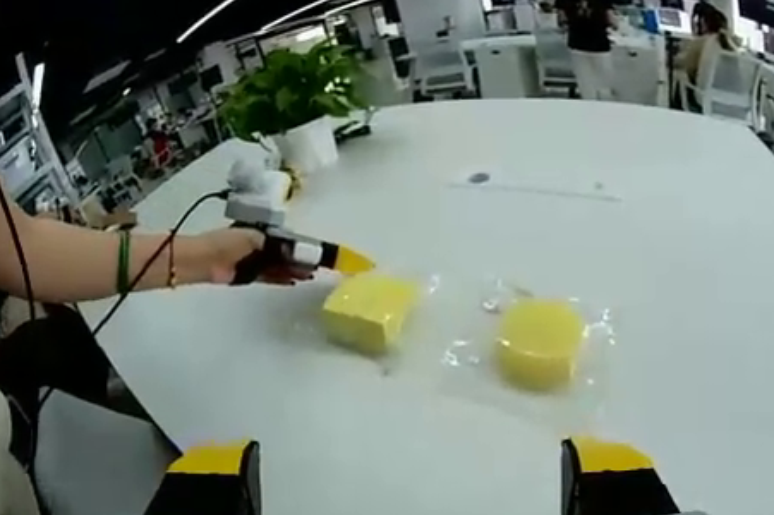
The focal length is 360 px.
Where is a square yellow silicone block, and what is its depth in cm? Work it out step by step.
Location: (369, 308)
Endpoints: (350, 343), (384, 276)
Size in pixels = √((384 − 350)² + (343 − 276)²) = 75 px
True size ≈ 8.2 cm
Distance from the camera = focal length × true size / size in pixels = 360 × 8.2 / 75 = 39.4 cm
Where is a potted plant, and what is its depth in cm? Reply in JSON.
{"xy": [296, 95], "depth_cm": 68.0}
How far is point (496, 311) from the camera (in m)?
0.379
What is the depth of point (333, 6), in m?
4.296
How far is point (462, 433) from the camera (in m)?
0.285
